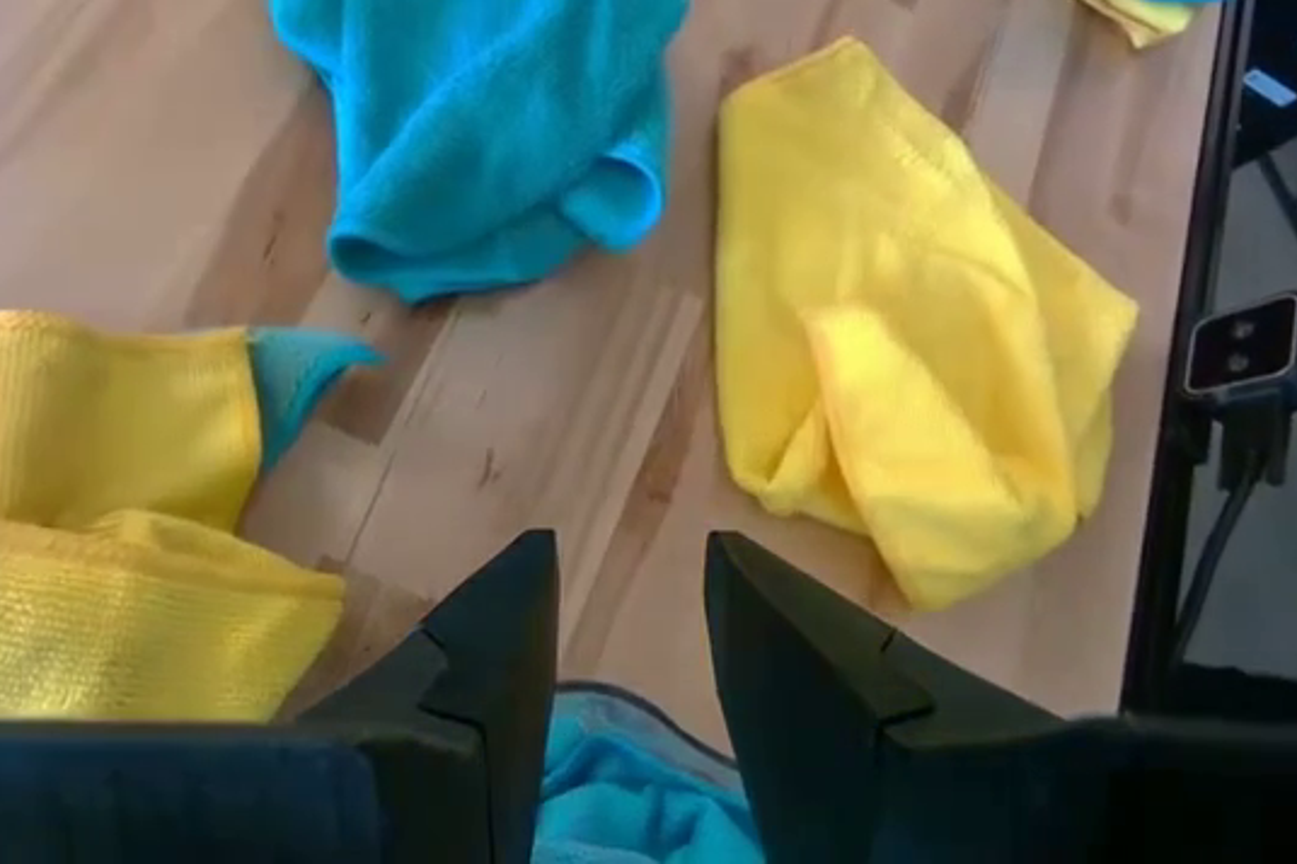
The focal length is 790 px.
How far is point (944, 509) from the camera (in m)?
0.27
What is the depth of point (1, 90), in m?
0.27
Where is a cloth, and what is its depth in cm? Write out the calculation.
Position in the image: (920, 332)
Edges: (719, 185), (1073, 526)
Size in the image = √((1073 − 719)² + (526 − 185)²) = 492 px
True size ≈ 18.7 cm
Distance from the camera = focal length × true size ÷ size in the image = 790 × 18.7 ÷ 492 = 30.0 cm
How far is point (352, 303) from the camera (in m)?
0.28
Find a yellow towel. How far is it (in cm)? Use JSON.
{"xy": [27, 582], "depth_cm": 16.4}
